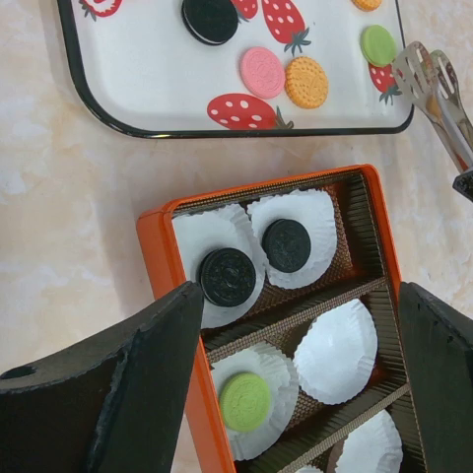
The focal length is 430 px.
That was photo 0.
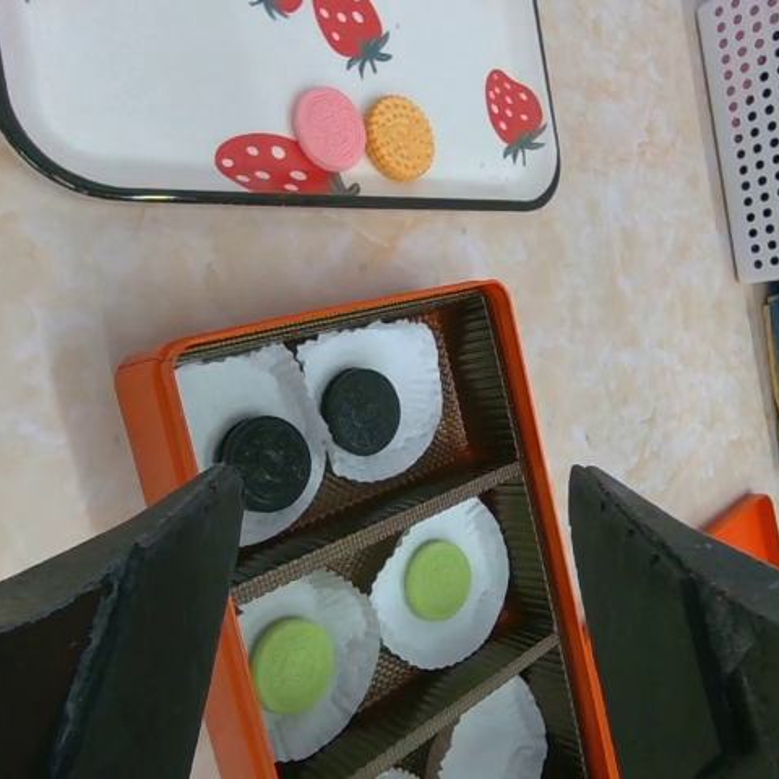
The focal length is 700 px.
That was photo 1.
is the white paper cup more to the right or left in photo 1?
left
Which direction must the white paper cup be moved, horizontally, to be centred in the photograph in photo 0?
left
